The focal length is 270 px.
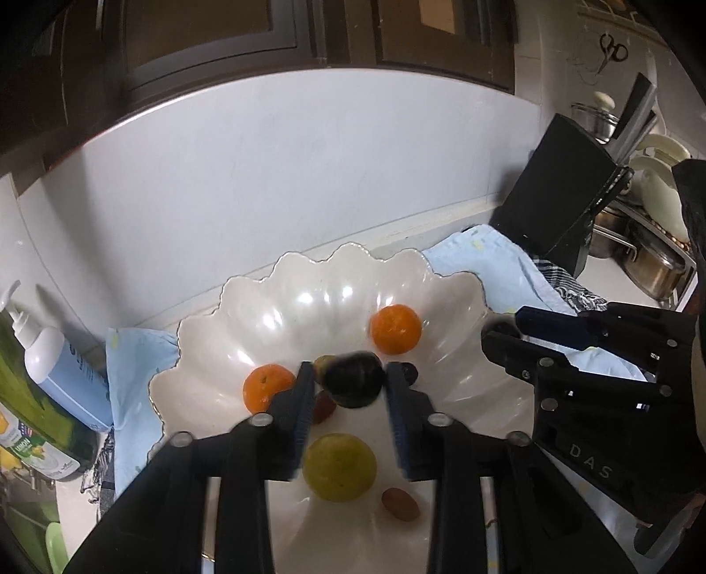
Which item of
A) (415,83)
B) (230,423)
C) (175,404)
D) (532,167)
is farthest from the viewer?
(532,167)

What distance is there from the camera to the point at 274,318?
254 millimetres

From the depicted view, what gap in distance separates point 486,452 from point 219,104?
26.2cm

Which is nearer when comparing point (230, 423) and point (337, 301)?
point (230, 423)

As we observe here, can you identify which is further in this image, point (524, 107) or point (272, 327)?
point (524, 107)

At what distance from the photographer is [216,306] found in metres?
0.238

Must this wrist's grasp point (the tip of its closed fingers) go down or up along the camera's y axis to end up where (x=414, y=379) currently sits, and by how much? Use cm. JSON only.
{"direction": "down", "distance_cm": 3.1}

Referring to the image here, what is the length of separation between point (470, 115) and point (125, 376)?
1.691ft

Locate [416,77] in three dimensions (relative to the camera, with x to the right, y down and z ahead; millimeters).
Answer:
(73, -242, 215)

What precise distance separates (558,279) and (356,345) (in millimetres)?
305

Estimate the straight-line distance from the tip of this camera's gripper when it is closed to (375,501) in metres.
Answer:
0.102

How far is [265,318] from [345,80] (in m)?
0.240

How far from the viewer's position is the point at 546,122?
1.162ft

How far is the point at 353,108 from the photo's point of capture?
21.3cm

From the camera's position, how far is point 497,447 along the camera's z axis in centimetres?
6.4

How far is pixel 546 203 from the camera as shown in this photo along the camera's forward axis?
0.944 feet

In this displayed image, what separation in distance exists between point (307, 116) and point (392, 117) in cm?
9.6

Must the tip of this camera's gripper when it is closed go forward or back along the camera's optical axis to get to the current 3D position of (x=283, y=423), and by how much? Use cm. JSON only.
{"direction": "back", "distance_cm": 5.0}

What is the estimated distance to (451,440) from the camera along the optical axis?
0.219 feet

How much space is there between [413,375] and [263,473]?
0.174m

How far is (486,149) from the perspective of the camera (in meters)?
0.331

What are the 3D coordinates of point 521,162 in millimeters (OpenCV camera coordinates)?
(330, -265, 395)

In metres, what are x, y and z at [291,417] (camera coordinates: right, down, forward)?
(-0.019, 0.039, 0.083)

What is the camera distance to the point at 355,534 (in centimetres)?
12.2

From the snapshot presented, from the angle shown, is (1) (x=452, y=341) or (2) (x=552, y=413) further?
(1) (x=452, y=341)

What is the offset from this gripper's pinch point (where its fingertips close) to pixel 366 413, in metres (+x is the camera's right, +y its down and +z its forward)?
(0.014, 0.055, 0.073)

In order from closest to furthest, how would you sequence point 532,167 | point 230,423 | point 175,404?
point 175,404 < point 230,423 < point 532,167
